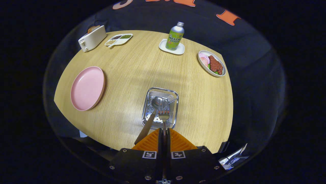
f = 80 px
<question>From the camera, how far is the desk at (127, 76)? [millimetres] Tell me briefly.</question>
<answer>Roughly 295 mm.</answer>
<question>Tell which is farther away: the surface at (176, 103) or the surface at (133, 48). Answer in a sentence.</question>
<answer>It would be the surface at (133, 48).</answer>
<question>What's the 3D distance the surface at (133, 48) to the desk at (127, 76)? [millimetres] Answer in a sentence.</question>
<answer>That's roughly 208 mm.</answer>
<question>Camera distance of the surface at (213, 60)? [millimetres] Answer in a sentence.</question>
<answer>It's about 383 mm away.</answer>
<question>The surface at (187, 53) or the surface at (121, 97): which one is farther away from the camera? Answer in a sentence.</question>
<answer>The surface at (187, 53) is further.</answer>
